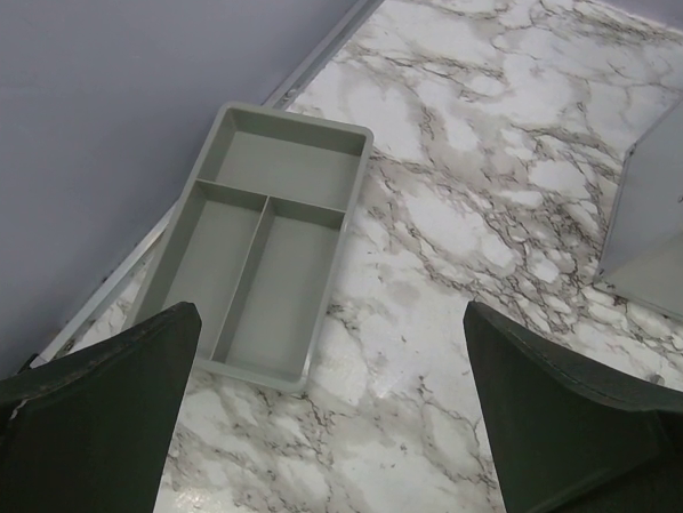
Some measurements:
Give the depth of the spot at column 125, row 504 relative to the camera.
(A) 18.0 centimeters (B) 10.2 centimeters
(B) 10.2 centimeters
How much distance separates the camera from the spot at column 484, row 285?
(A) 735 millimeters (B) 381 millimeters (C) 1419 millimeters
(B) 381 millimeters
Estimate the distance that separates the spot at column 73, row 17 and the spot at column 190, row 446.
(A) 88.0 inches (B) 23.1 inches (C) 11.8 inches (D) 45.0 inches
(C) 11.8 inches
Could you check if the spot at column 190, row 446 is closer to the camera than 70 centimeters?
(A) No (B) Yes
(B) Yes
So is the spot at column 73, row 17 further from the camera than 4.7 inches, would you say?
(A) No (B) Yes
(B) Yes
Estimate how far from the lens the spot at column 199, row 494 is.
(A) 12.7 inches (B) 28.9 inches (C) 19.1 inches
(A) 12.7 inches
